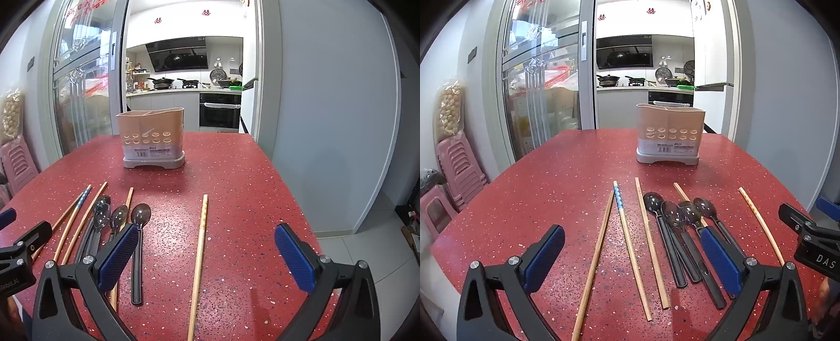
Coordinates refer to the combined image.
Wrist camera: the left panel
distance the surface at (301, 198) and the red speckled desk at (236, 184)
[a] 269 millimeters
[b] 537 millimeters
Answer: [b] 537 millimeters
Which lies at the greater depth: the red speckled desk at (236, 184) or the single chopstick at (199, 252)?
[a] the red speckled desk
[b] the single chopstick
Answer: [a] the red speckled desk
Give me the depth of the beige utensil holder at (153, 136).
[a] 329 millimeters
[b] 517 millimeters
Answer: [a] 329 millimeters
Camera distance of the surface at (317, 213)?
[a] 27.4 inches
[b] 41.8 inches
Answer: [a] 27.4 inches
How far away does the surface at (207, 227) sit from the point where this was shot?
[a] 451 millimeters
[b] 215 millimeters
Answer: [b] 215 millimeters
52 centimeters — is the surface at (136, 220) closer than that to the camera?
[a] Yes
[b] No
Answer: [a] Yes
